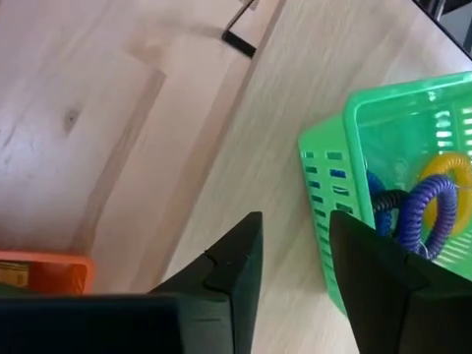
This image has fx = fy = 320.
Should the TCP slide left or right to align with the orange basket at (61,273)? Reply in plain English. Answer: The side of the gripper that the orange basket is on is the left.
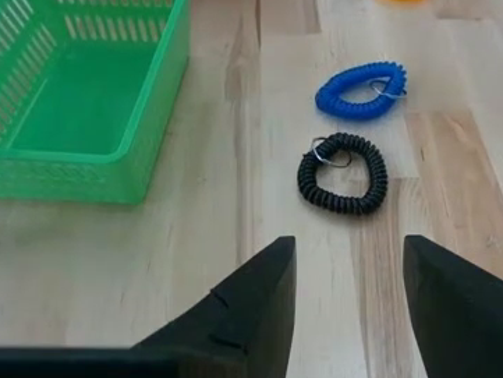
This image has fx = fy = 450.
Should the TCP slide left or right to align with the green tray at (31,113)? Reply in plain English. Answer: The side of the gripper that the green tray is on is the left.
